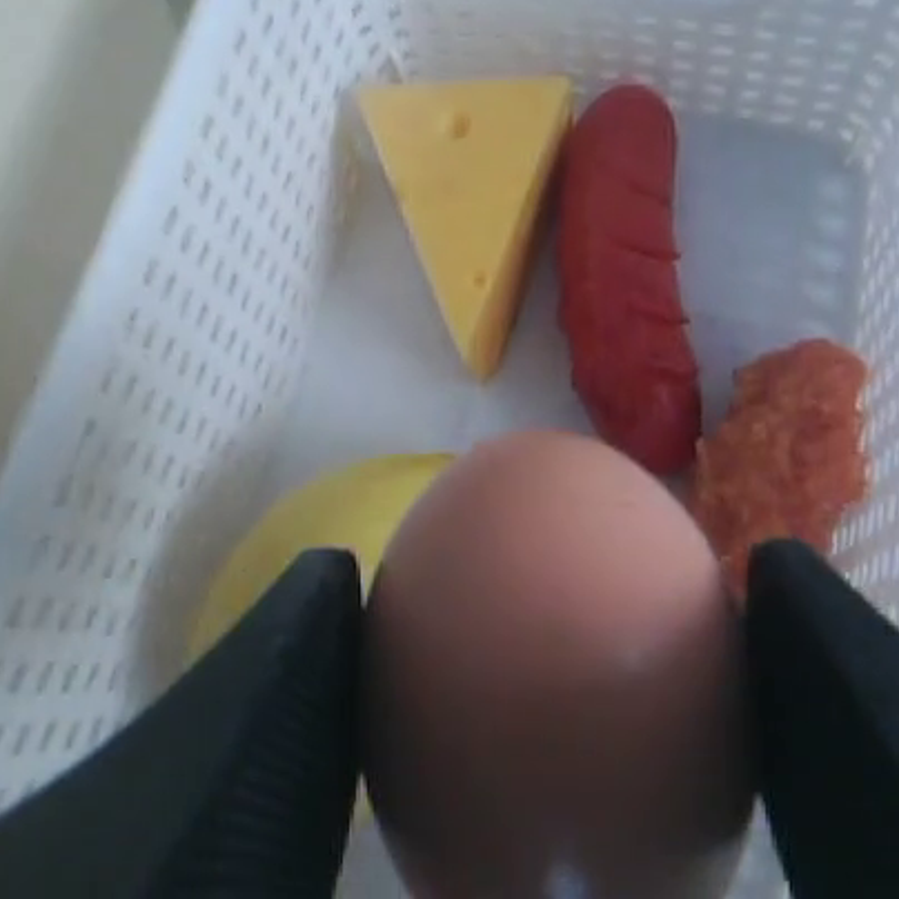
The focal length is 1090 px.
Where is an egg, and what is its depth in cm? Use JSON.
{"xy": [555, 710], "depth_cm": 9.4}
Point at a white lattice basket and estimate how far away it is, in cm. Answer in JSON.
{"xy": [817, 3], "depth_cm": 23.3}
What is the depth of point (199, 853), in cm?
6.8
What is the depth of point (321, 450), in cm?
25.5
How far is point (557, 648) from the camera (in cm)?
9.6
